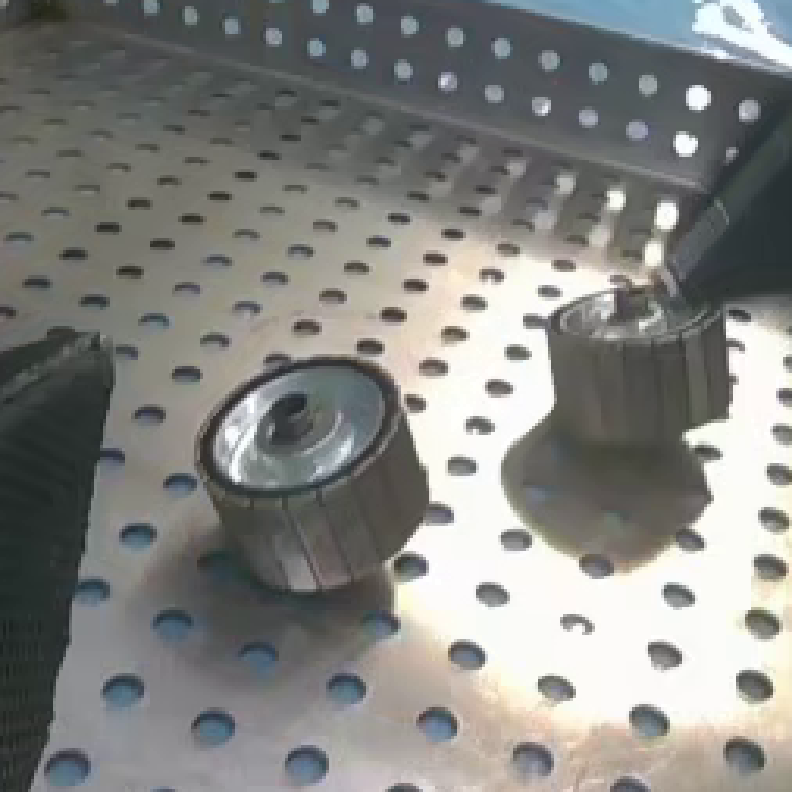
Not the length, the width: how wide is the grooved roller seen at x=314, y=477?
I'd put it at 3.1 cm.
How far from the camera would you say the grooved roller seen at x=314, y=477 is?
Somewhere near 18.8 cm.
